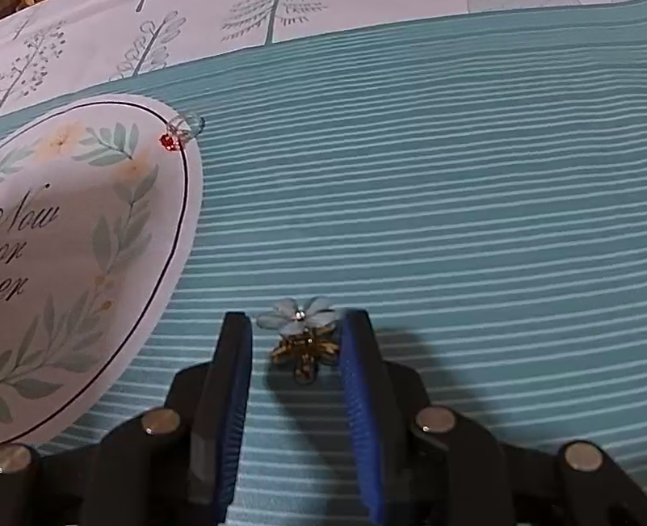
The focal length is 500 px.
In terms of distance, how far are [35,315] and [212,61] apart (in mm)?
153

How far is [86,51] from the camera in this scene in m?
0.292

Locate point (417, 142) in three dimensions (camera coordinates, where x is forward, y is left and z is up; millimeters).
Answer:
(171, -34, 42)

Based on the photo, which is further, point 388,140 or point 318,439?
point 388,140

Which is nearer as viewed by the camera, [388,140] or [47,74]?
[388,140]

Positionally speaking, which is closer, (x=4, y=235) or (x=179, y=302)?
(x=179, y=302)

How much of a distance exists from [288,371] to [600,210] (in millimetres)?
106

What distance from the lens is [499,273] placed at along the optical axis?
0.446 feet

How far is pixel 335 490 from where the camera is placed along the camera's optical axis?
0.377ft

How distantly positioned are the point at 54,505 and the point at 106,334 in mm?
97

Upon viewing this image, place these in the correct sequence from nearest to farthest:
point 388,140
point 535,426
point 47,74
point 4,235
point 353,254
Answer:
point 535,426 < point 353,254 < point 388,140 < point 4,235 < point 47,74

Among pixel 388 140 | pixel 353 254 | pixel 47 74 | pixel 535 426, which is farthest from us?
pixel 47 74

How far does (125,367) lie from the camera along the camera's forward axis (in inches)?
5.83

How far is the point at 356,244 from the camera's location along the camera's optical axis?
0.154 m

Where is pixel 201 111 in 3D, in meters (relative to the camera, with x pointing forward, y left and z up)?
(0.214, 0.056, 0.069)

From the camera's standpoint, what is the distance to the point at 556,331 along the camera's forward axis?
0.401 feet

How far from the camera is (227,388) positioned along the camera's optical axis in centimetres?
9.4

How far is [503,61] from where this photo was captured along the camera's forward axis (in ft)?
0.604

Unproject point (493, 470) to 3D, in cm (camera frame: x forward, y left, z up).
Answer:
(7.0, -2.7, -3.3)

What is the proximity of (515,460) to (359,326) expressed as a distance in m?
0.051

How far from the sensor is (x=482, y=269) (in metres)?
0.138

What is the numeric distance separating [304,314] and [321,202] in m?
0.043

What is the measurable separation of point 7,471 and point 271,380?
0.266ft
